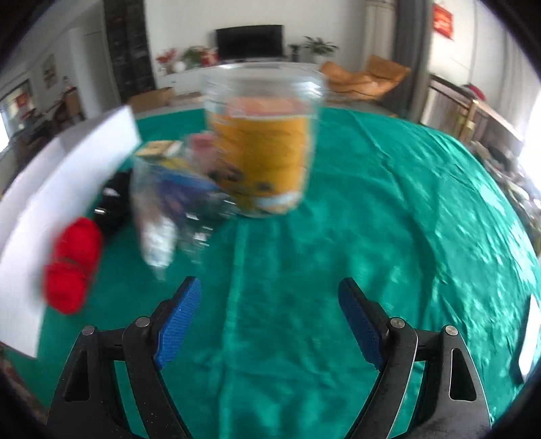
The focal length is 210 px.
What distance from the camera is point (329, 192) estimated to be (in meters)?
0.257

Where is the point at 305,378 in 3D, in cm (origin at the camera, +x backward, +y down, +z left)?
(-12.7, 11.9, -2.9)

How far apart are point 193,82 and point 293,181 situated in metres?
2.918

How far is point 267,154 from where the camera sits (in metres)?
0.176

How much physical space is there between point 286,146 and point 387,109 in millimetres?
2658

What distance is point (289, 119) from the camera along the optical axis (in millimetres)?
152

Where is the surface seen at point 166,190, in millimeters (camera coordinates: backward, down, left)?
(-192, -34, 103)

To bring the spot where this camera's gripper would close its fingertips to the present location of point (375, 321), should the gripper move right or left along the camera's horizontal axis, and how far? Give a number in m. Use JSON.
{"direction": "right", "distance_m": 0.042}

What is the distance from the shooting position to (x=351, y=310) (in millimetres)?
92

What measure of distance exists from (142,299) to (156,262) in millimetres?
41

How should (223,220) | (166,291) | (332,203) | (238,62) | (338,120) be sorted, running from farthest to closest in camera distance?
(238,62), (338,120), (332,203), (223,220), (166,291)

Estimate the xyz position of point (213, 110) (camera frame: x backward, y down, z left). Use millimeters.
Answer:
(-160, -99, 48)

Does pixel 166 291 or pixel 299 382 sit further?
pixel 166 291

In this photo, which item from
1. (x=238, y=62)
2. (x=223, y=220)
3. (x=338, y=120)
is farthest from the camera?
(x=238, y=62)

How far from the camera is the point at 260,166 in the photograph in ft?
0.608

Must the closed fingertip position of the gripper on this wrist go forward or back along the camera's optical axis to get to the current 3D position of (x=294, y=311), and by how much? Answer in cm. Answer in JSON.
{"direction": "forward", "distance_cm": 3.5}

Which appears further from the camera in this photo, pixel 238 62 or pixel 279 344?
pixel 238 62

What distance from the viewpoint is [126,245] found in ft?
0.677

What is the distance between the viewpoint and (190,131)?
1.280 ft

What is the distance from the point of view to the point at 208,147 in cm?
27.2

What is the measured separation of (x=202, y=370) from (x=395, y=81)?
232.5cm

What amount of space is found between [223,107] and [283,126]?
54 millimetres

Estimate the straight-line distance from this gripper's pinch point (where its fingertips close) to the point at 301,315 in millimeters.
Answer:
58

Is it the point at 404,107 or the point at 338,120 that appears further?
the point at 404,107

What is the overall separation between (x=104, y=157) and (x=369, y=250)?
43.8cm

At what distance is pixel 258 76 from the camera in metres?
0.127

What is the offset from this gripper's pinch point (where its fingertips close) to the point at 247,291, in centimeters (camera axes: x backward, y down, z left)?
(-4.7, 2.3, 2.0)
